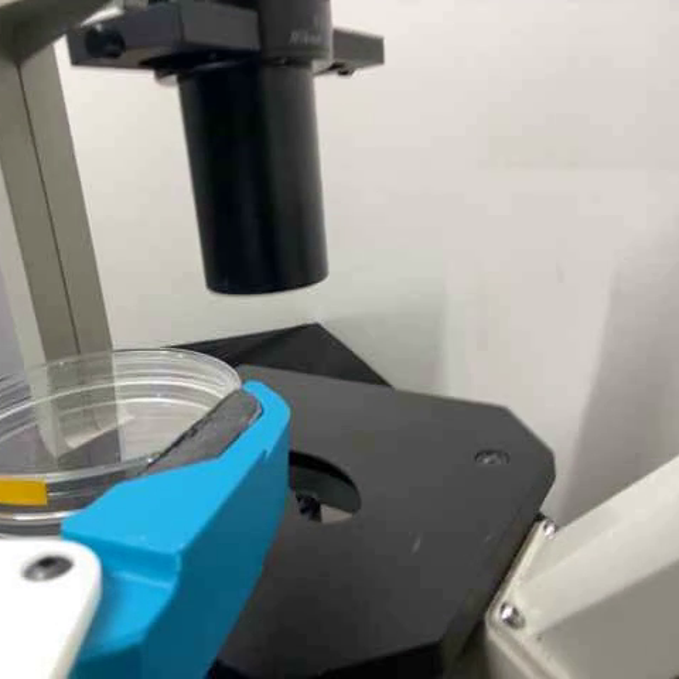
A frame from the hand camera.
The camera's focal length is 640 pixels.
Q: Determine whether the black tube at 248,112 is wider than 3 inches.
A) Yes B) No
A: B
